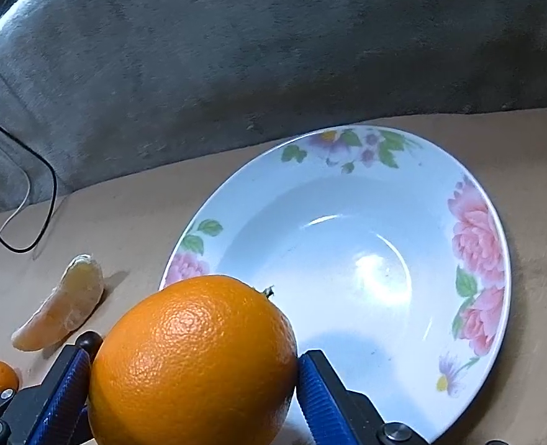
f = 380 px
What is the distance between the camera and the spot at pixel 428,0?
15.8 cm

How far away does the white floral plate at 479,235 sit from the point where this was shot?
14.4 cm

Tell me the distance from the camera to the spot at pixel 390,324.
16.5 cm

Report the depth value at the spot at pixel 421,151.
17.6 cm

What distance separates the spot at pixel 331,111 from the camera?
24.3 cm

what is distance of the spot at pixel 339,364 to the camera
16.7 cm

